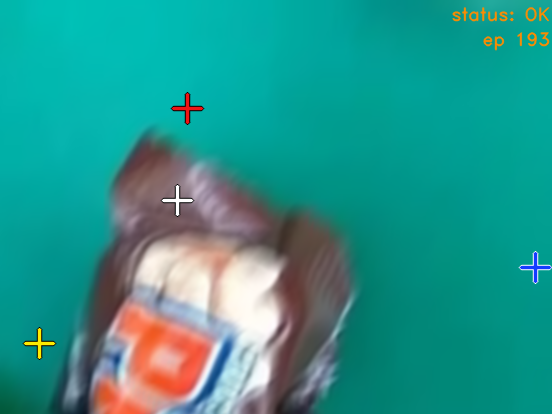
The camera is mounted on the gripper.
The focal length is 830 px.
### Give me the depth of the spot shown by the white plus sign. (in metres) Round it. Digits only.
0.10

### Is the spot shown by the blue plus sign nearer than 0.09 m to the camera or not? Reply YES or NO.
NO

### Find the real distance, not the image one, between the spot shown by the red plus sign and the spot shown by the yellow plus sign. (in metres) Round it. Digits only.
0.04

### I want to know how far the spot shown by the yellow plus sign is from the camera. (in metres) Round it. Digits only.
0.13

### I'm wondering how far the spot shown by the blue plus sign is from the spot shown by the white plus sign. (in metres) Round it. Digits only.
0.05

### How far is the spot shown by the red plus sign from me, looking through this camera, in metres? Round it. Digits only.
0.12

